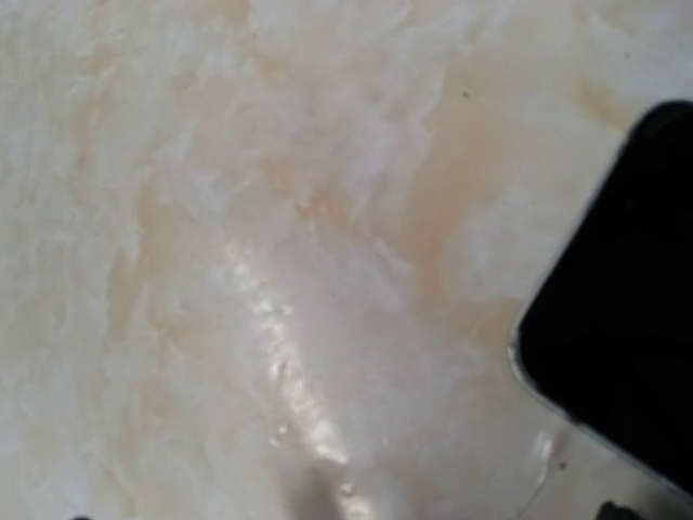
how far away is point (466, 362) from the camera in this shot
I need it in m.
0.121 m
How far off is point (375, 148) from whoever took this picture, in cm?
14.2 cm
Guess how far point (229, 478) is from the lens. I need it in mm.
137 mm
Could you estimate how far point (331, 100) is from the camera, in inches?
5.9 in
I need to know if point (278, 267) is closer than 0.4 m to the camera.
yes
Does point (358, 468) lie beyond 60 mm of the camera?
yes
